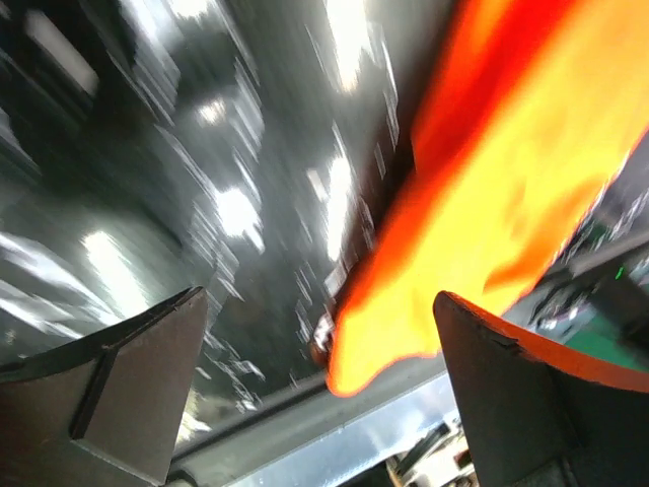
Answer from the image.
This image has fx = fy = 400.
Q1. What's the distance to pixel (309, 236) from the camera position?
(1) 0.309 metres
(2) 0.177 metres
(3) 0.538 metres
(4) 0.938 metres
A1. (2) 0.177 metres

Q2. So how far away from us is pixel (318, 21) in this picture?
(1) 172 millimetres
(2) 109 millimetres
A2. (2) 109 millimetres

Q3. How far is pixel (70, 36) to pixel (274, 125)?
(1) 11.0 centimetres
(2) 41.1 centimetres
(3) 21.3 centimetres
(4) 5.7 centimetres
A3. (4) 5.7 centimetres

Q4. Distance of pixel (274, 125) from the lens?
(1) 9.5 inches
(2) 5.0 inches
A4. (2) 5.0 inches

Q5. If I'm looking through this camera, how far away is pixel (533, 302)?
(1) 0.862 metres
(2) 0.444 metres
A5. (2) 0.444 metres

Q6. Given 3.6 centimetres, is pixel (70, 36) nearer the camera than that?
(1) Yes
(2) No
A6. (2) No

